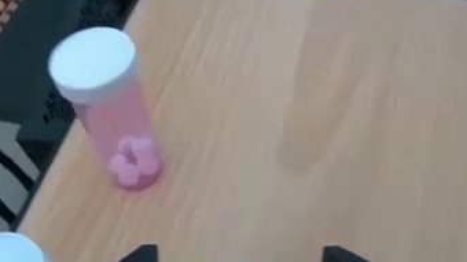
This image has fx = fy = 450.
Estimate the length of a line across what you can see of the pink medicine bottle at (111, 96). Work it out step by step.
Physical span ≈ 6.2 cm
Edges: (77, 32), (157, 180)
Apparent span = sqrt((157 - 77)^2 + (180 - 32)^2) = 168 px
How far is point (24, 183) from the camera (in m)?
1.19
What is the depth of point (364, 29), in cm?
21.3
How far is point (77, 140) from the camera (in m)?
0.19
